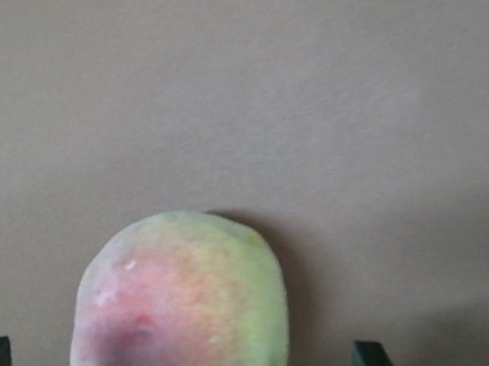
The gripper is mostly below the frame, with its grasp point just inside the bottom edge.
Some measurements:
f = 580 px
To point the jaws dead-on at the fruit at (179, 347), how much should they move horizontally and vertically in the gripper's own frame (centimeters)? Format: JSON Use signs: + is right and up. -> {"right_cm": -0.2, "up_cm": 0.1}
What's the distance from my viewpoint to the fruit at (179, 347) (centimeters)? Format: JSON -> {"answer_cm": 16.5}
